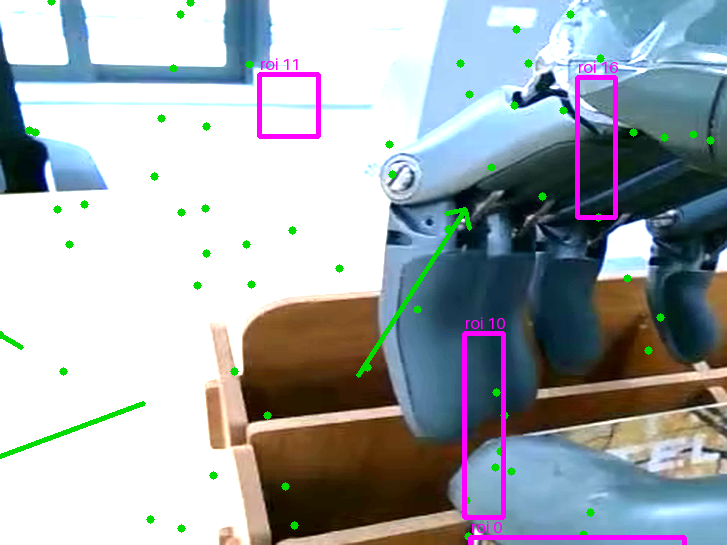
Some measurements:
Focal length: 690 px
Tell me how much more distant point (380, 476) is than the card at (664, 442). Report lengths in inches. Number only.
1.4
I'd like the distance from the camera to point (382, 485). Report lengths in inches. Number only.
7.6
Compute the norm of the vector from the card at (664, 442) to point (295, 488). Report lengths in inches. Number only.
3.8
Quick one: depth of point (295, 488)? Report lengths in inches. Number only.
7.4
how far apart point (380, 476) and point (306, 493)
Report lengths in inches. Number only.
0.8
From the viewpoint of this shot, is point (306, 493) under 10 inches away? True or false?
true
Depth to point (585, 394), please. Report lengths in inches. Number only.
6.8
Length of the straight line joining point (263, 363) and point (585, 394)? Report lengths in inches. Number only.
3.7
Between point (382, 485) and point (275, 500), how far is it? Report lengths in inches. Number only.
1.1
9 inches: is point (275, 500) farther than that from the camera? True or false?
false
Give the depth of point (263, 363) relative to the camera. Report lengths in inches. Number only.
8.2
